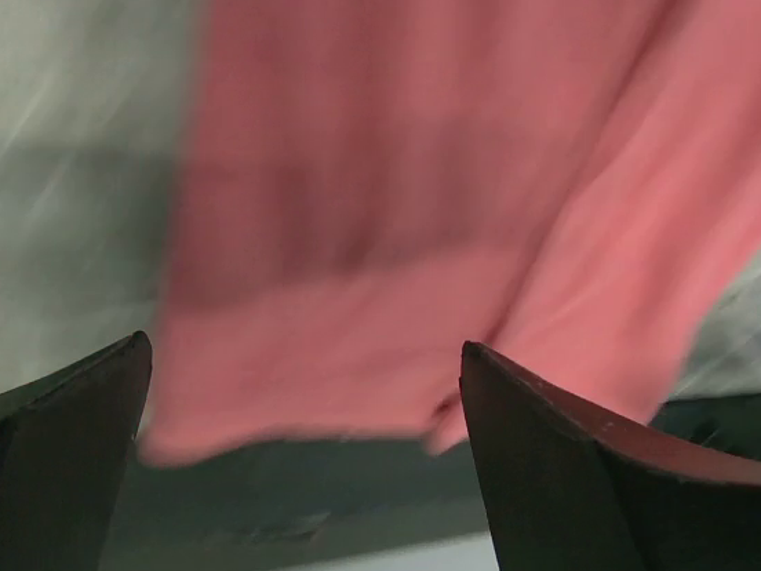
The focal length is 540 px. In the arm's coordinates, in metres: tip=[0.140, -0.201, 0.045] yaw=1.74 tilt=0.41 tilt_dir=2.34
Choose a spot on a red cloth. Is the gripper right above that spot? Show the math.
Red cloth: at (506, 148)
Where the gripper would land: (268, 272)
Offset right in the image ≈ 0.082 m
Offset up in the image ≈ 0.034 m
Image right, in the arm's axes = (cos(yaw), sin(yaw)) = (cos(1.74), sin(1.74)) = (-0.168, 0.986)
Image up, in the arm's axes = (-sin(yaw), cos(yaw)) = (-0.986, -0.168)
Move = offset right * image right + offset up * image up = 0.082 * (-0.168, 0.986) + 0.034 * (-0.986, -0.168) = (-0.047, 0.075) m
Target = tip + move = (0.140, -0.201) + (-0.047, 0.075) = (0.093, -0.126) m
Length of the move = sqrt((-0.047)^2 + 0.075^2) = 0.089 m
Lined up (within 0.02 m)? 0.089 >= 0.02, so no
